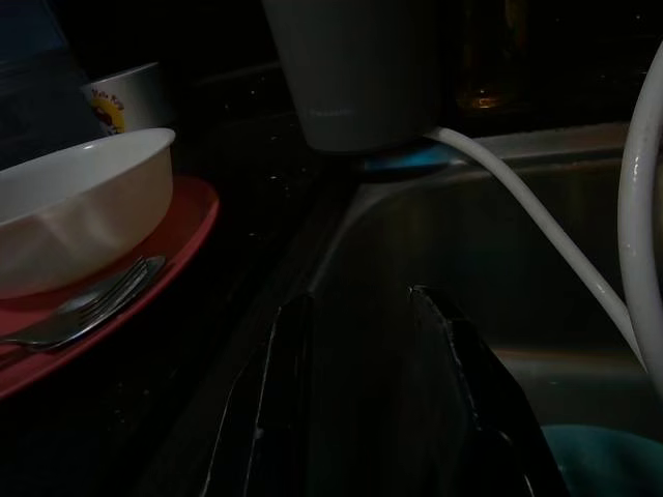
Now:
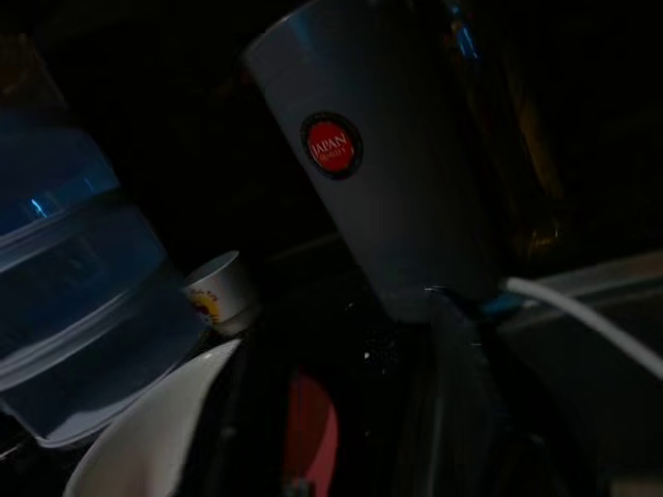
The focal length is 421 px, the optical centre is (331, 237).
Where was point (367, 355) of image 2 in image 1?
[273, 177]
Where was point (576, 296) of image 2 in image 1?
[504, 159]
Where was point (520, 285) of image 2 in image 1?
[453, 137]
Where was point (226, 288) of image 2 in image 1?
[137, 100]
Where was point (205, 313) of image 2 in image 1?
[108, 123]
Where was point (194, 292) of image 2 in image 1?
[95, 94]
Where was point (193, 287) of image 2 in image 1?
[94, 87]
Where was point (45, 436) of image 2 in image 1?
out of view
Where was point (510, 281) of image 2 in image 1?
[443, 131]
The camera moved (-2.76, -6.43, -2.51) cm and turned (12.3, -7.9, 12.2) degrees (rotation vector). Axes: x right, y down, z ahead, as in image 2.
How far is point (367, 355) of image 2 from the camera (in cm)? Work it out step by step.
In image 1: (273, 177)
Lens distortion: small
Corrected for the turn = (273, 177) rotated by (-12.3, 7.9, -12.2) degrees = (330, 275)
Parallax in y = 275 - 355 = -80 px
Pixels from centre = 275 - 237 = 38 px
Depth = (focal length * move down - pixels from centre * move ahead) / parallax = (421 * (-6.43) - 38 * (-2.51)) / (-80) = (-2707.03 - (-95.38)) / (-80) = -2611.65 / (-80) = 32.6 cm
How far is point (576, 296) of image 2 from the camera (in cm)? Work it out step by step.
In image 1: (504, 159)
Lens distortion: small
Corrected for the turn = (504, 159) rotated by (-12.3, 7.9, -12.2) degrees = (558, 205)
Parallax in y = 205 - 296 = -91 px
Pixels from centre = 205 - 237 = -32 px
Depth = (focal length * move down - pixels from centre * move ahead) / parallax = (421 * (-6.43) - (-32) * (-2.51)) / (-91) = (-2707.03 - 80.32) / (-91) = -2787.35 / (-91) = 30.6 cm
